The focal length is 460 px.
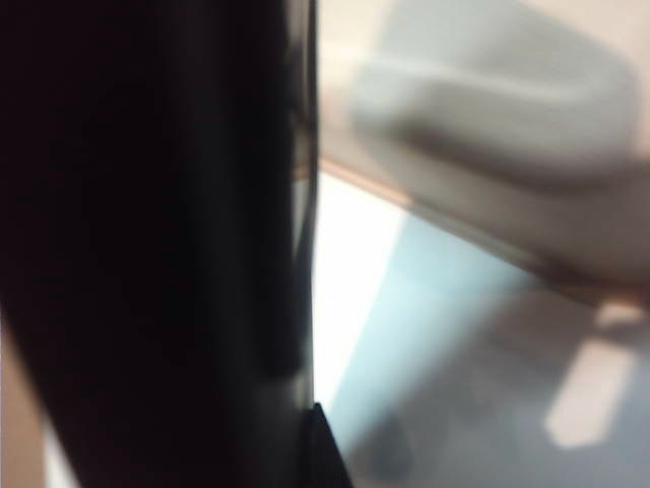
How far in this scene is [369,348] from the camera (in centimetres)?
16.0

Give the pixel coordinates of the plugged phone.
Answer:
[152, 225]

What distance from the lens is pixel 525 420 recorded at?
121 mm

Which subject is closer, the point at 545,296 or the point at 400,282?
the point at 545,296

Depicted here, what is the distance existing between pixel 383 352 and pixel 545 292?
0.056 m

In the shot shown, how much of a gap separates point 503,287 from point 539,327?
14 millimetres

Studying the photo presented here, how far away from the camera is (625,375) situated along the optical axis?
0.107m

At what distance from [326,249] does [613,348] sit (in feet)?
0.332

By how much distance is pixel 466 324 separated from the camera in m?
0.137

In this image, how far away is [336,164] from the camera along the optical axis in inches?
7.10

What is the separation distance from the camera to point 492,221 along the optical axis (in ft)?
0.441

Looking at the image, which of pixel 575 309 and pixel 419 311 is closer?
pixel 575 309

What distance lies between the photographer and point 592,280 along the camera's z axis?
115 mm

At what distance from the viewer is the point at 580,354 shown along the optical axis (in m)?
0.115

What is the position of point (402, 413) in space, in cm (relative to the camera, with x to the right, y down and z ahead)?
(2.3, 5.4, 14.8)

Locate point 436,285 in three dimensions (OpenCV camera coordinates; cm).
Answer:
(3.3, 1.3, 14.5)

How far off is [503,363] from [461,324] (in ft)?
0.052
